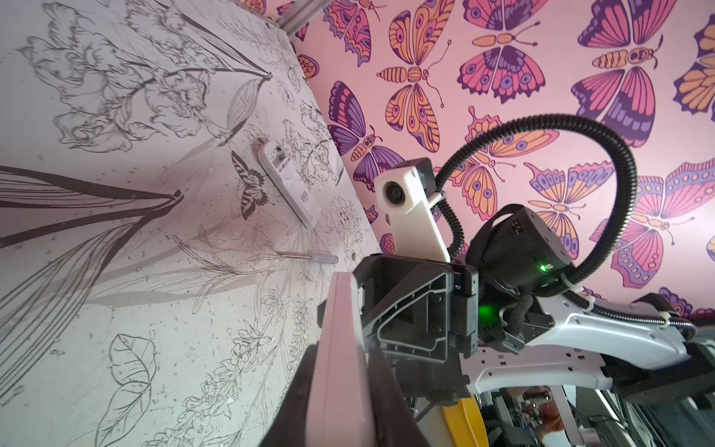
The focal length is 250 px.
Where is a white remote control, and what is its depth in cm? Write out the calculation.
Position in the image: (274, 159)
Opposite edges: (263, 144), (317, 221)
Apparent size = √((317 − 263)² + (221 − 144)²) = 94 px
Real size ≈ 14.6 cm
Depth = focal length × real size / apparent size = 250 × 14.6 / 94 = 38.8 cm
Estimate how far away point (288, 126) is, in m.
0.494
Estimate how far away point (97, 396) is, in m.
0.168
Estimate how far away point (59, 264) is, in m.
0.173
